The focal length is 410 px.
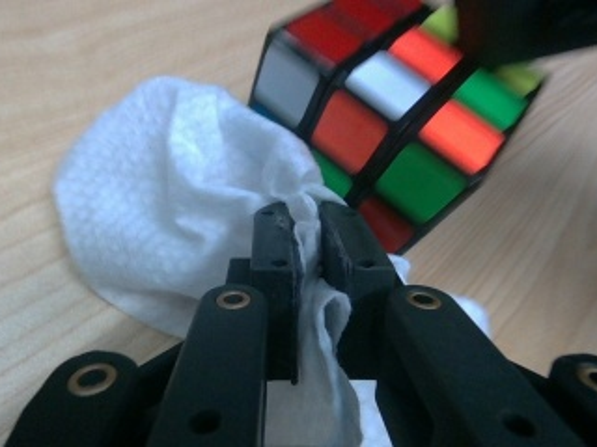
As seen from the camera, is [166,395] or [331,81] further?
[331,81]

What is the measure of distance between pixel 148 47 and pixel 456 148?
0.123 m

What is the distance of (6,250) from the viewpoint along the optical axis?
0.100 m

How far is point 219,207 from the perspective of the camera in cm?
9.5

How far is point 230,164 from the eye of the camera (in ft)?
0.333

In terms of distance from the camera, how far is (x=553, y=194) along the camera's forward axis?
7.21 inches

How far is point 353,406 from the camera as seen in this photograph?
74 millimetres

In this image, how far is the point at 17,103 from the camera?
0.123 meters

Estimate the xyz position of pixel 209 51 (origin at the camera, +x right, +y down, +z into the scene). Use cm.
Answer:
(-3.6, -7.1, 16.3)

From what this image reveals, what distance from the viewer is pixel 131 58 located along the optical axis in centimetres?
14.8

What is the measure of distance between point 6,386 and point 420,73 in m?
0.121

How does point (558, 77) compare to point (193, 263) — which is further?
point (558, 77)

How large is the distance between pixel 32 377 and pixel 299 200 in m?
0.074

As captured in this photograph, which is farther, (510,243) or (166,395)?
(510,243)

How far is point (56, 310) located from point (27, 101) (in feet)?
0.239

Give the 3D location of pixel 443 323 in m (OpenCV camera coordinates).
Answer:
(0.022, 0.016, 0.065)

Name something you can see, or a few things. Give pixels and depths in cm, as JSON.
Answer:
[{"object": "pinched wipe", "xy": [168, 187], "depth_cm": 9.7}, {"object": "cube", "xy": [394, 120], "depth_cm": 9.3}]

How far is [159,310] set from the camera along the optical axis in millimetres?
92
